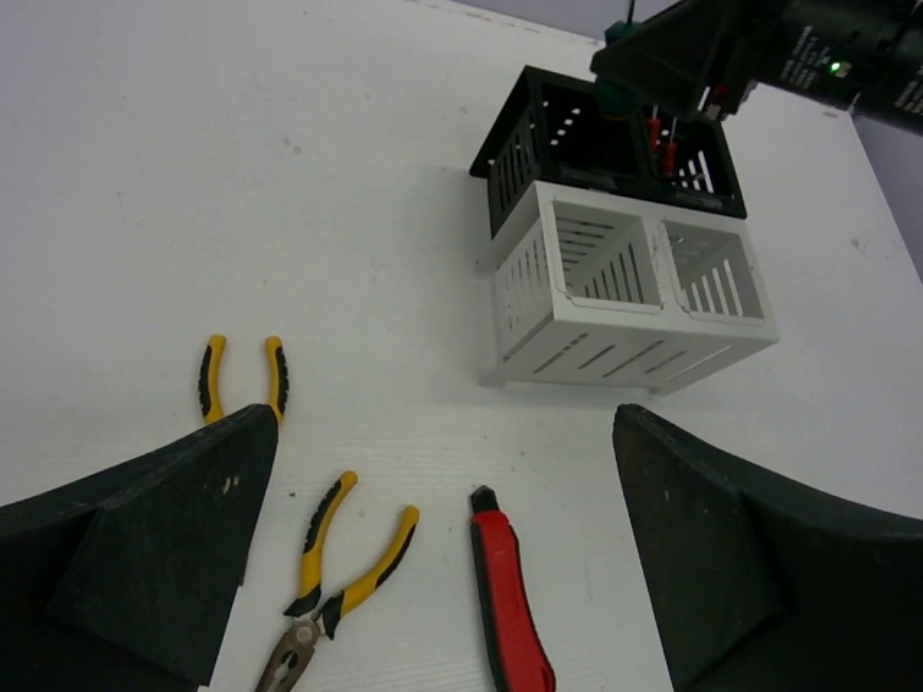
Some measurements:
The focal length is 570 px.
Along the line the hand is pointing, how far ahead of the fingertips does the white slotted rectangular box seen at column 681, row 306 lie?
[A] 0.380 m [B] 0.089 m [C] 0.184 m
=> [C]
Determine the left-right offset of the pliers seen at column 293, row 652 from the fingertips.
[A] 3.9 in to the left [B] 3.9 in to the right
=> [A]
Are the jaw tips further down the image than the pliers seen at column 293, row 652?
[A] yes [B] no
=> [B]
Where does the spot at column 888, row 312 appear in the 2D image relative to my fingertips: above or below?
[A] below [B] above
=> [B]
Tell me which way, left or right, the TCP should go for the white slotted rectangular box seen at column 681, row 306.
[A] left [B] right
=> [B]
